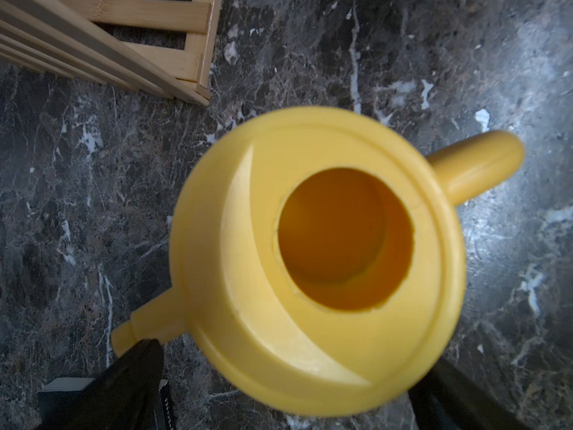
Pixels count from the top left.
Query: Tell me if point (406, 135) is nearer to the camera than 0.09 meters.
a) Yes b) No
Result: b) No
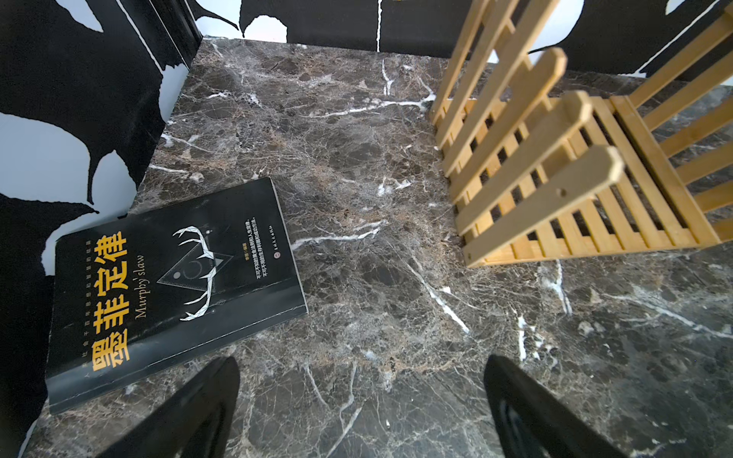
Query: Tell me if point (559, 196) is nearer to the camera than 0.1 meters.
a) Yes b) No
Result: b) No
